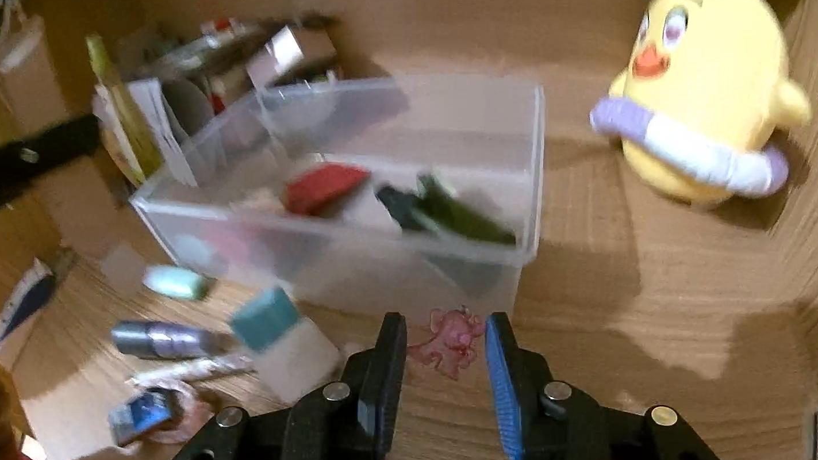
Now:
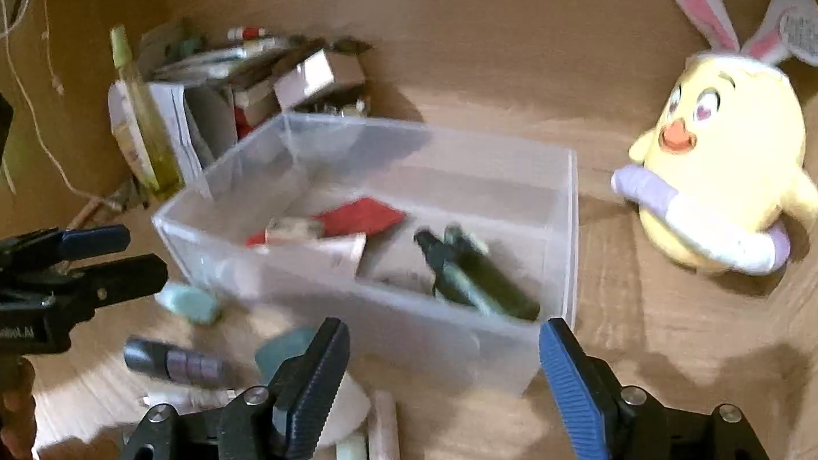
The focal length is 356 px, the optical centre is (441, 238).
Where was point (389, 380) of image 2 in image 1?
[362, 331]
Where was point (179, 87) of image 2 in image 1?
[155, 82]
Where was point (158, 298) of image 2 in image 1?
[145, 281]
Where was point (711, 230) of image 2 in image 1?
[695, 148]
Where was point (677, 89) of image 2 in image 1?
[645, 18]
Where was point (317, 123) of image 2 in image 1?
[289, 97]
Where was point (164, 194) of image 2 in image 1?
hidden
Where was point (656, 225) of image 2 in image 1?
[639, 156]
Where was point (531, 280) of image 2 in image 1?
[511, 222]
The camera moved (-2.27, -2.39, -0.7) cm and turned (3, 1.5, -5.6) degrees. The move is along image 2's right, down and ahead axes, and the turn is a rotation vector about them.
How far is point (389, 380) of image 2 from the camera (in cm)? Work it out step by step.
Match in image 1: (362, 331)
Lens distortion: too large to triangulate
Depth ≈ 19.3 cm
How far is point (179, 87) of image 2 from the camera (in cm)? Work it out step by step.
Match in image 1: (155, 82)
Lens distortion: too large to triangulate
Depth ≈ 24.0 cm
